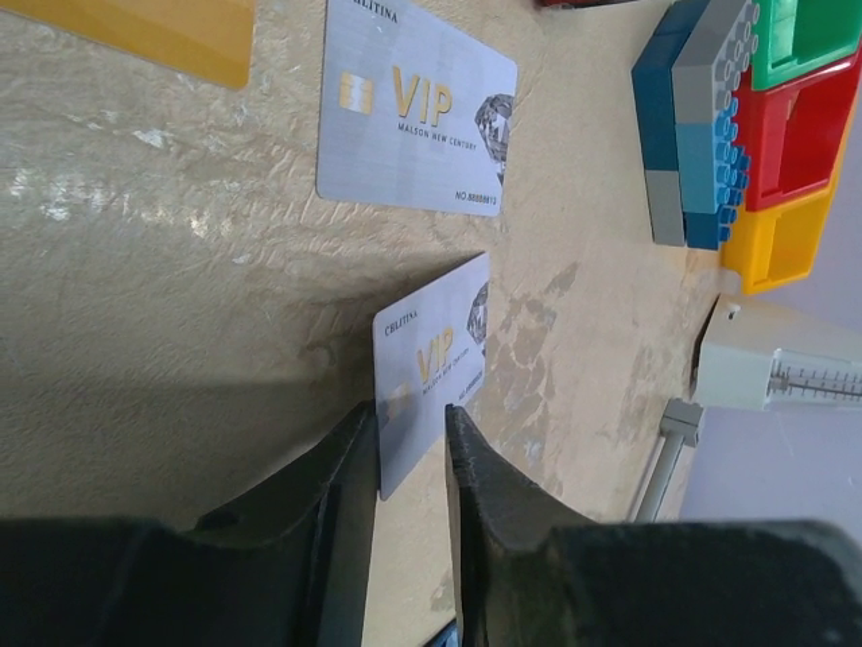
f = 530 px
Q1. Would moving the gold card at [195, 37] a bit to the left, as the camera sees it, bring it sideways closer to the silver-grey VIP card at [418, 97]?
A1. no

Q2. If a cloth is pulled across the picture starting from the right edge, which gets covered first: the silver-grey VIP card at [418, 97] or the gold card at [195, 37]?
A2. the silver-grey VIP card

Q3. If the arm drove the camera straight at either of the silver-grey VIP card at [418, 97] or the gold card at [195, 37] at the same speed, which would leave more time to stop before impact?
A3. the silver-grey VIP card

